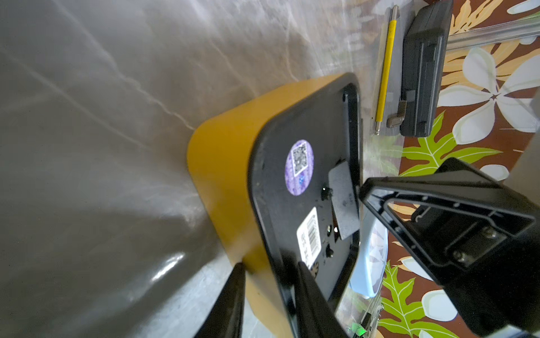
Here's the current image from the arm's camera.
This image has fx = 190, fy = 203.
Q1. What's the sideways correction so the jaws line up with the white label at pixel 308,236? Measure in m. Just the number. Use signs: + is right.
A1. 0.020

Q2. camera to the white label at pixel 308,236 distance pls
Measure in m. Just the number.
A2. 0.098

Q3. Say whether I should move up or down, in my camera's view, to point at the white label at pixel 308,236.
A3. up

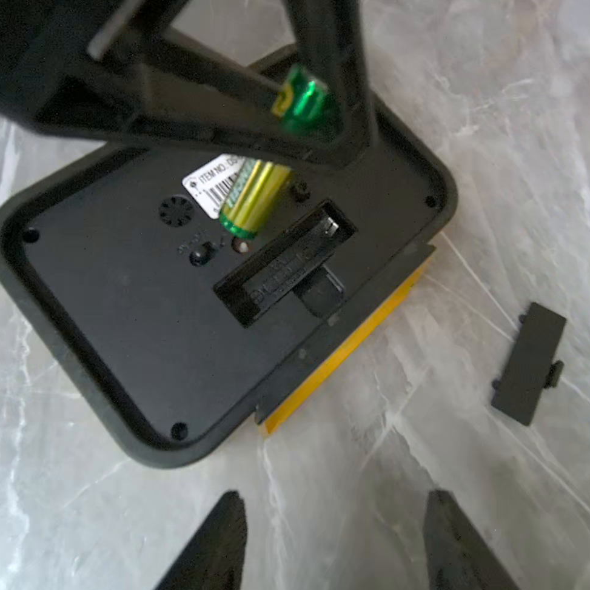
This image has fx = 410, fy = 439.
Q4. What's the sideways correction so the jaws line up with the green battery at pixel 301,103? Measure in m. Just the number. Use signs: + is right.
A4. -0.009

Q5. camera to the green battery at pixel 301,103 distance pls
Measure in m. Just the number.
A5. 0.104

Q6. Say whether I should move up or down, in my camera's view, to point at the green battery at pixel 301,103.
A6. up

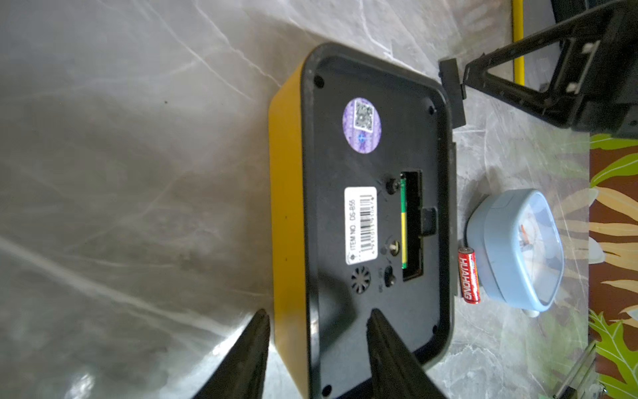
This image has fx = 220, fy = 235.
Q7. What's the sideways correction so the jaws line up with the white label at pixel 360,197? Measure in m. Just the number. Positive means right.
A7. 0.019

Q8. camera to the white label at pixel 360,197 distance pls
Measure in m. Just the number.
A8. 0.101

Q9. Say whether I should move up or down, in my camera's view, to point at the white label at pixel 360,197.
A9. up

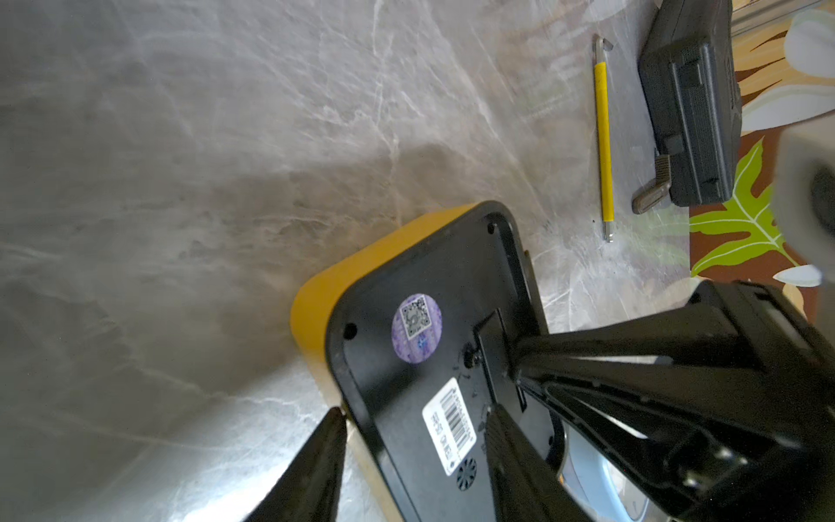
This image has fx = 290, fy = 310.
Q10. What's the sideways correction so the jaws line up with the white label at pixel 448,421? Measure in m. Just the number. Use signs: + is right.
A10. 0.013

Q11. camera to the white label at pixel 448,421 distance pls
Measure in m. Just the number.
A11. 0.115

